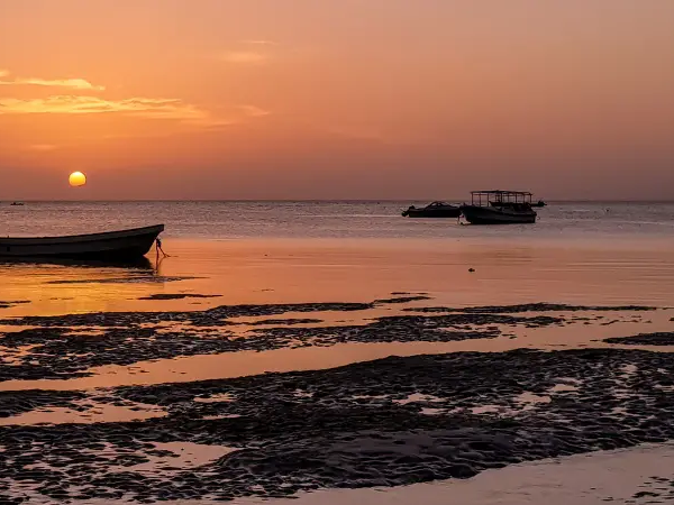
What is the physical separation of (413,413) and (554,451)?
246 centimetres

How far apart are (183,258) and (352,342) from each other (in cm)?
3617

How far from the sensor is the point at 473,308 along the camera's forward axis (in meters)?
29.1

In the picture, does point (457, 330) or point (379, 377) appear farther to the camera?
point (457, 330)

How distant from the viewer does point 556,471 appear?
37.6ft

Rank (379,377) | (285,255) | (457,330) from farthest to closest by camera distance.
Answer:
(285,255)
(457,330)
(379,377)

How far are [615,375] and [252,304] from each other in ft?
48.0

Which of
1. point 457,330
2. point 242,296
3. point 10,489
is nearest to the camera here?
point 10,489

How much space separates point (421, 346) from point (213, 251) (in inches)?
1745

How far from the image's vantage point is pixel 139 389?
15.8 meters

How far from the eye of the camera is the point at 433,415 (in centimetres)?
1398

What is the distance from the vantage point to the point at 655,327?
80.6 ft

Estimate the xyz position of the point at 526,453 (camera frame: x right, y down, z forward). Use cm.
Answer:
(233, 249, 1211)

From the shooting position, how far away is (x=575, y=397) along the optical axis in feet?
50.7

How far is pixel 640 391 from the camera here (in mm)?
15996

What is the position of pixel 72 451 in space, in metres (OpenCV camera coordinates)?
(-3.21, 2.42, 11.79)

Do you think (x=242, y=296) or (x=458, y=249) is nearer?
(x=242, y=296)

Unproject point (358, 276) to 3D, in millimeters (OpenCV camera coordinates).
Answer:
(930, 1029, 41633)

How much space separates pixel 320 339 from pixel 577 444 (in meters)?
10.2

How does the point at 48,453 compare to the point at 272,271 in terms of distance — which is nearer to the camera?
the point at 48,453

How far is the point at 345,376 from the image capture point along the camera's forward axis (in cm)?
1712

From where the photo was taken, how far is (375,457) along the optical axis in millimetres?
11657

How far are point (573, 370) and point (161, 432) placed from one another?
8.32 meters
